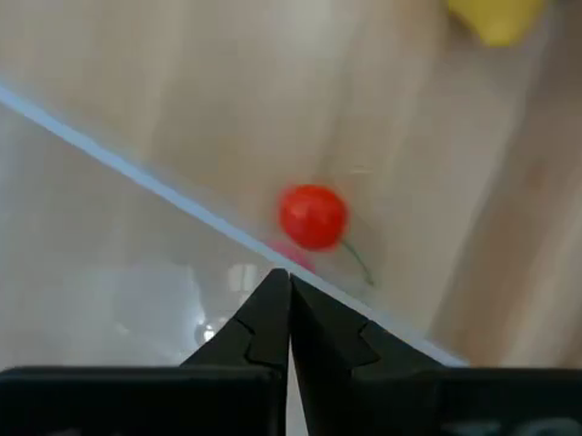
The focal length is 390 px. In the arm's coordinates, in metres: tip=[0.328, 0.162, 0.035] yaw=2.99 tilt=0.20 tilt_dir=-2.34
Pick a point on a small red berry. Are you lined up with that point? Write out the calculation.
Small red berry: pixel (314, 216)
Spot straight below the gripper: (274, 251)
Error right in the picture ~ 0.014 m
Error up in the picture ~ 0.014 m
Picture right, in the arm's axes = (cos(yaw), sin(yaw)) = (cos(2.99), sin(2.99)) = (-0.989, 0.151)
Picture up, in the arm's axes = (-sin(yaw), cos(yaw)) = (-0.151, -0.989)
Move = error right * picture right + error up * picture up = 0.014 * (-0.989, 0.151) + 0.014 * (-0.151, -0.989) = (-0.016, -0.012) m
Goal = tip + move = (0.328, 0.162) + (-0.016, -0.012) = (0.312, 0.150) m
Length of the move = sqrt((-0.016)**2 + (-0.012)**2) = 0.02000 m
Lined up (within 0.02 m)? 0.02000 >= 0.02, so no
